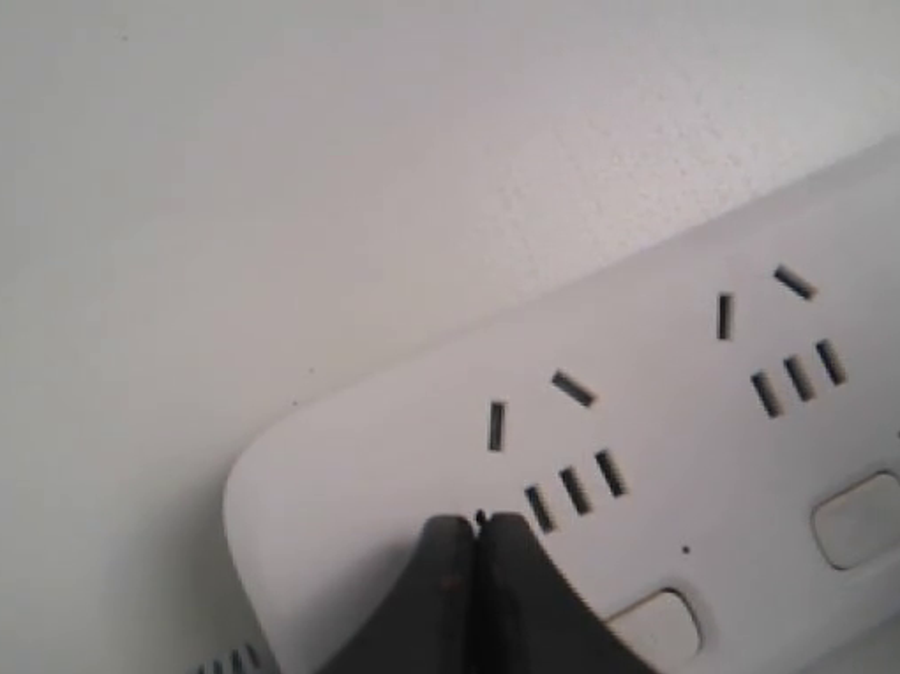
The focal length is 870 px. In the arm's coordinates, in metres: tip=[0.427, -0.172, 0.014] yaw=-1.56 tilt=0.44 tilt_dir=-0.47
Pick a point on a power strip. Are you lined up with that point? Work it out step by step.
Power strip: at (752, 431)
Where the gripper would land: (428, 566)
Gap right in the picture ≈ 0.048 m
Gap up in the picture ≈ 0.025 m
Picture right, in the arm's axes = (cos(yaw), sin(yaw)) = (cos(-1.56), sin(-1.56)) = (0.011, -1.000)
Picture up, in the arm's axes = (-sin(yaw), cos(yaw)) = (1.000, 0.011)
Move = gap right × picture right + gap up × picture up = 0.048 × (0.011, -1.000) + 0.025 × (1.000, 0.011) = (0.026, -0.048) m
New position = tip + move = (0.427, -0.172) + (0.026, -0.048) = (0.453, -0.220) m
Distance to move = √(0.026² + (-0.048)²) = 0.055 m
Lined up (within 0.02 m)? 0.055 ≥ 0.02, so no
